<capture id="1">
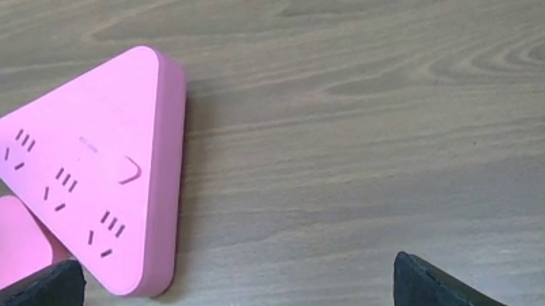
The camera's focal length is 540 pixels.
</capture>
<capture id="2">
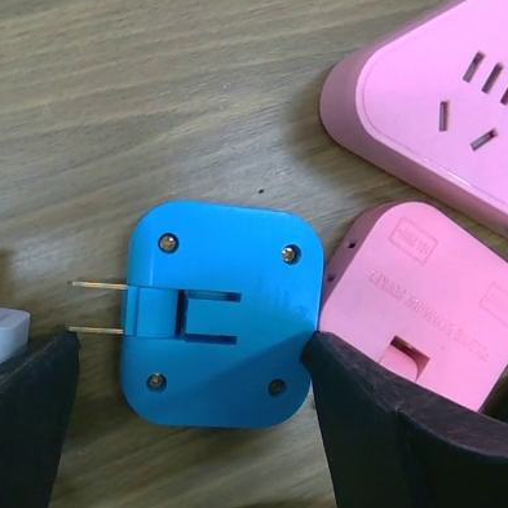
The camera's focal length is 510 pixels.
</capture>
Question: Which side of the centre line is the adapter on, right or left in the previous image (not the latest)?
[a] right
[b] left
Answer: b

